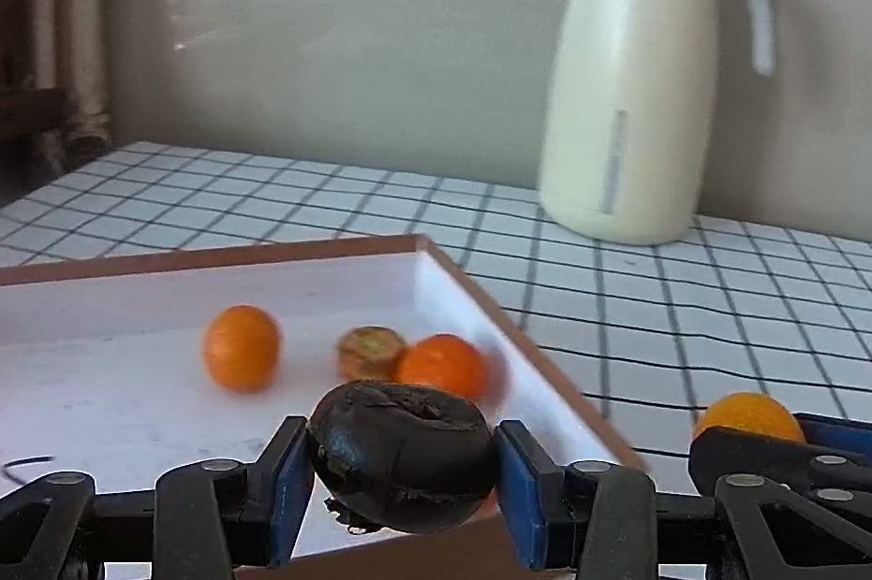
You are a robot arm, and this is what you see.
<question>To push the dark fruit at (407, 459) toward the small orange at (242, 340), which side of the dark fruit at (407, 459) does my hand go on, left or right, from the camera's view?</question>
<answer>right</answer>
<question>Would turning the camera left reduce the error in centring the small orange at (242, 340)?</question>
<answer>yes</answer>
